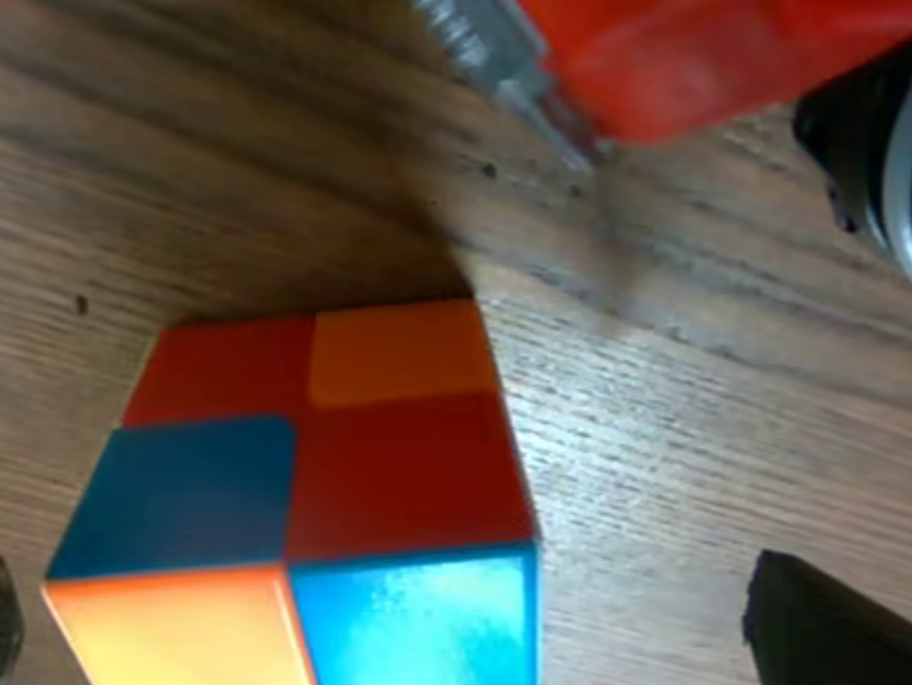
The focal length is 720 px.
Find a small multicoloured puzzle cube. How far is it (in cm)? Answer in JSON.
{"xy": [294, 571], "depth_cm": 6.9}
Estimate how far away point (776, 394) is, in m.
0.121
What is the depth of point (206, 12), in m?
0.090
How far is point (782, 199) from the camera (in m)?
0.104
